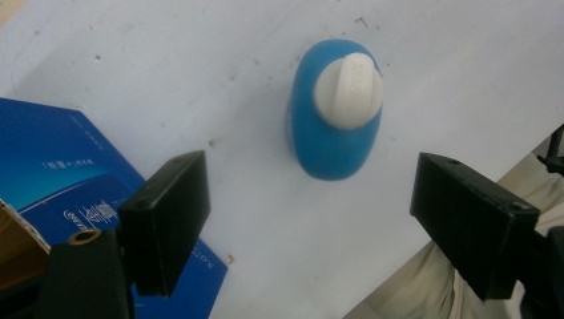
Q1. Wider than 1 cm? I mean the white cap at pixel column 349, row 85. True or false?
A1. True.

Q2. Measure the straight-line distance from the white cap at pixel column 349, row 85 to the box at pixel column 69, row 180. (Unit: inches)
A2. Roughly 8.8 in.

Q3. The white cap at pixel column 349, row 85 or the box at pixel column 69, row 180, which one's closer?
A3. The white cap.

